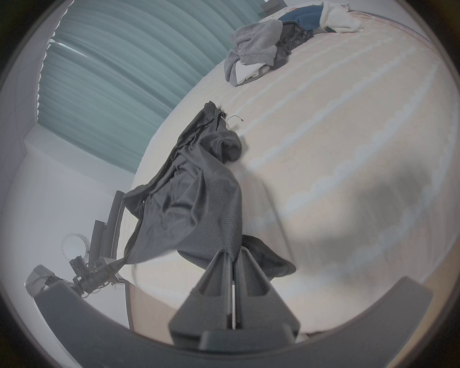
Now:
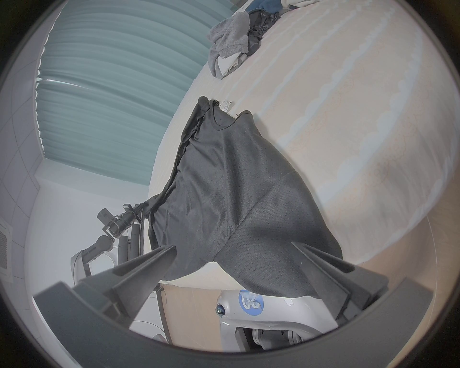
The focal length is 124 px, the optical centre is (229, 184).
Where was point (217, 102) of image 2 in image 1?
[224, 114]
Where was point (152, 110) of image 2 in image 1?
[154, 98]
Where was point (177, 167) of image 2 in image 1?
[167, 174]
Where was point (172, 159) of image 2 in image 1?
[163, 160]
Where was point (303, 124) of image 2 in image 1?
[327, 188]
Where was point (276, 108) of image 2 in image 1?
[298, 152]
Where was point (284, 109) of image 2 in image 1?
[308, 157]
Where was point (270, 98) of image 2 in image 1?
[292, 134]
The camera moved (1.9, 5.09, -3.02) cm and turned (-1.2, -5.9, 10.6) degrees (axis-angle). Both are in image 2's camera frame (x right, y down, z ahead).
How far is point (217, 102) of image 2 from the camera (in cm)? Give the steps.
In image 1: (224, 114)
Lens distortion: too large to triangulate
Depth by eye ≈ 29.8 cm
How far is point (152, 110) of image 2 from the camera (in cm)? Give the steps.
In image 1: (154, 98)
Lens distortion: too large to triangulate
Depth by eye ≈ 131.5 cm
